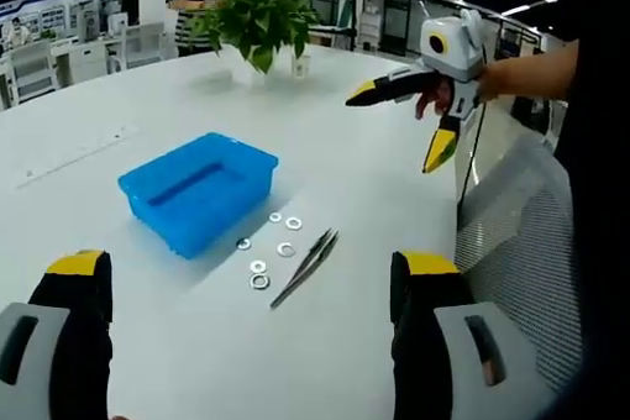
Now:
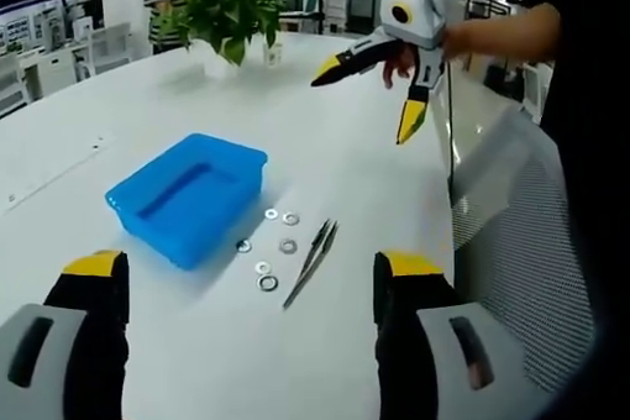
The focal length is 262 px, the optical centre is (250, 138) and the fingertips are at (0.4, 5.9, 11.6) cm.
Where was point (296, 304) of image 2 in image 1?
[285, 305]
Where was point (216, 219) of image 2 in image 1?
[221, 215]
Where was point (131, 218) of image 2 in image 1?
[141, 204]
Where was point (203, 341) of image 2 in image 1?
[190, 329]
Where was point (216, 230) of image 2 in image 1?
[220, 225]
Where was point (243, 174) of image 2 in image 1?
[253, 175]
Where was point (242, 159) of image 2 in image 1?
[254, 161]
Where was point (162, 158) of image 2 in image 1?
[177, 152]
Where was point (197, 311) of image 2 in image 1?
[192, 301]
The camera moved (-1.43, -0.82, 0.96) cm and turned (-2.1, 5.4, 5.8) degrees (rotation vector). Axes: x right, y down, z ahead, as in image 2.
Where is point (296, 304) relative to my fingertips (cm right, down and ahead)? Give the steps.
In image 1: (285, 305)
Lens distortion: significant, but it mostly cancels in the depth
Corrected for the turn = (285, 305) rotated by (2.1, -5.4, -5.8) degrees = (275, 287)
Parallax in x = 275 - 296 = -21 px
Pixels from centre = 275 - 250 = 25 px
Depth = (focal length · move right - pixels from centre · move ahead) / parallax = (262 · (-1.43) - 25 · 0.96) / (-21) = (-374.66 - 24) / (-21) = -398.66 / (-21) = 19.0 cm
Right of the camera ≈ 3.9 cm
Down from the camera ≈ 14.3 cm
Offset = (right, down, depth) - fingertips = (3.9, 14.3, 19.0) - (0.4, 5.9, 11.6) = (3.5, 8.4, 7.4) cm
Would closing now pinch that exact spot? no
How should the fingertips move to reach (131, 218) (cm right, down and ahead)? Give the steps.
In image 1: (141, 204)
Lens distortion: too large to triangulate
Estimated depth ≈ 22.9 cm
Right of the camera ≈ -11.6 cm
Down from the camera ≈ 7.8 cm
Offset = (right, down, depth) - fingertips = (-11.6, 7.8, 22.9) - (0.4, 5.9, 11.6) = (-12.0, 1.9, 11.3) cm
Would closing now pinch that exact spot? no
